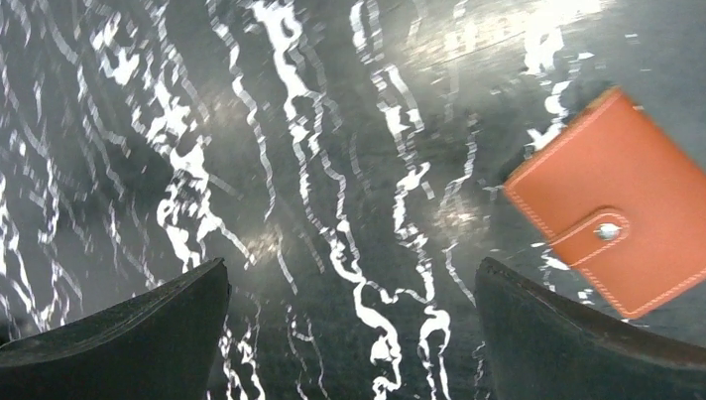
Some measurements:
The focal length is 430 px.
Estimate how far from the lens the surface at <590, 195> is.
Roughly 226 millimetres.

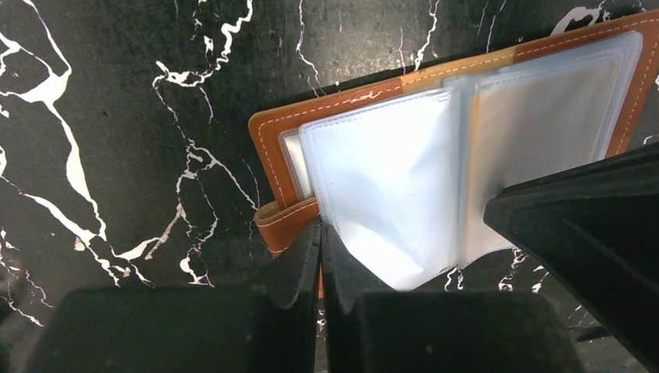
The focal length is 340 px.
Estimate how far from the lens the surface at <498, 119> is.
Roughly 130 millimetres.

